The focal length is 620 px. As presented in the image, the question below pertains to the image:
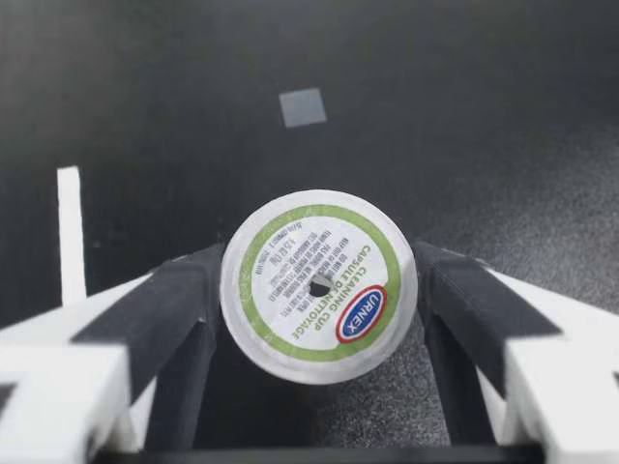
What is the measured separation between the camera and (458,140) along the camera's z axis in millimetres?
263

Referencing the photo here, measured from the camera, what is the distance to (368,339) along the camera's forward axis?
0.122m

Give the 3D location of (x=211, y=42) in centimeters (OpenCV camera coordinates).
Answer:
(-5.3, -8.5, 28.1)

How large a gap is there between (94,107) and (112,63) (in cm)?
2.4

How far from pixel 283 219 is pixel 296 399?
0.113 metres

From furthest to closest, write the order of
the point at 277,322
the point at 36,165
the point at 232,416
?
the point at 36,165, the point at 232,416, the point at 277,322

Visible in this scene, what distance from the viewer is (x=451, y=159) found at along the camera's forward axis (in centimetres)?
25.9

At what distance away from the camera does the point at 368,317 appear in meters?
0.123

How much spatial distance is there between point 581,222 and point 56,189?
21.4 centimetres

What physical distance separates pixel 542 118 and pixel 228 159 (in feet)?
0.445

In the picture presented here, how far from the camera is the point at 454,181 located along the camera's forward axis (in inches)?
10.05

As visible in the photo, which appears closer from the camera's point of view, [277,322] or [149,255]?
[277,322]

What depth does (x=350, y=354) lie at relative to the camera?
0.397ft

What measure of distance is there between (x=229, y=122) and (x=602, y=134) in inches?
6.28

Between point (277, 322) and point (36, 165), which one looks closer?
point (277, 322)

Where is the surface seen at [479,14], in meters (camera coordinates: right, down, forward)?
(0.070, -0.100, 0.288)

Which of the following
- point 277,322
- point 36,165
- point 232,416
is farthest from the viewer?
point 36,165

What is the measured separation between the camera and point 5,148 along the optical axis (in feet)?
0.852

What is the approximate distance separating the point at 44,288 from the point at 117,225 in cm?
3.6

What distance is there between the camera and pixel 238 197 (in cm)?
25.2

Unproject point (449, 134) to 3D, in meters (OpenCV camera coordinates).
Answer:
(0.051, -0.040, 0.264)

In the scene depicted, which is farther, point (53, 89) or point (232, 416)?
point (53, 89)

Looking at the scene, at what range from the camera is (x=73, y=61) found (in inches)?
10.90
